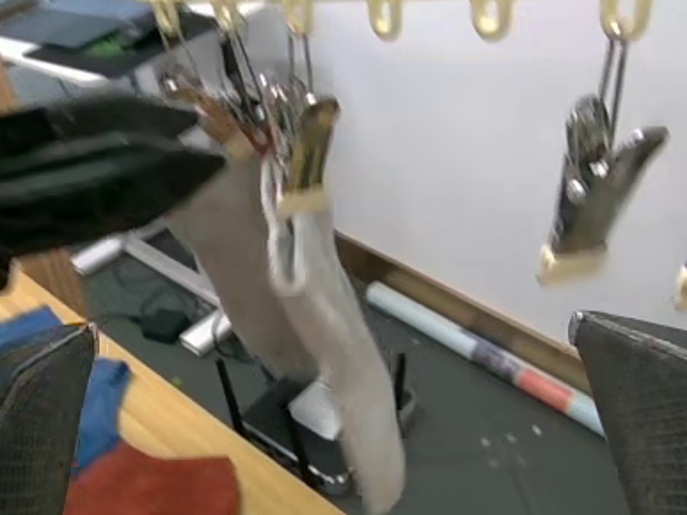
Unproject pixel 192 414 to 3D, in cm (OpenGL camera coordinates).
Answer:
(-9.9, -10.3, -44.7)

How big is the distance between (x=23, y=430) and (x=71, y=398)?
0.018m

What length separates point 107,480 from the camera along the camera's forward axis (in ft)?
1.297

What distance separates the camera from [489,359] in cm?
134.4

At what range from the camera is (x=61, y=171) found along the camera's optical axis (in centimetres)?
18.8

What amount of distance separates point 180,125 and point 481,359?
3.922ft

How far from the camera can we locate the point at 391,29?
0.741ft

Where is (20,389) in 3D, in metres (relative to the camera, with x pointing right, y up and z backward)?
(-0.036, -0.015, -0.075)

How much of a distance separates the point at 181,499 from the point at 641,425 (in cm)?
34.1

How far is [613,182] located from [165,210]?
137mm

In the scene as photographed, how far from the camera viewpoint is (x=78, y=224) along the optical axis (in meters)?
0.193

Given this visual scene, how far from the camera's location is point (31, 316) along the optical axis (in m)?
0.518

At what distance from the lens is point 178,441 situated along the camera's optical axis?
1.403 ft

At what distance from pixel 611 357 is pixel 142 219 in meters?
0.141

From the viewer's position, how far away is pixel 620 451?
0.097 metres

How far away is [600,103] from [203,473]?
29.6cm

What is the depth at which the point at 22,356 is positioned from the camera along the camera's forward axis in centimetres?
8.3

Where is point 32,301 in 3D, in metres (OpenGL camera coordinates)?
(-0.254, -0.036, -0.546)
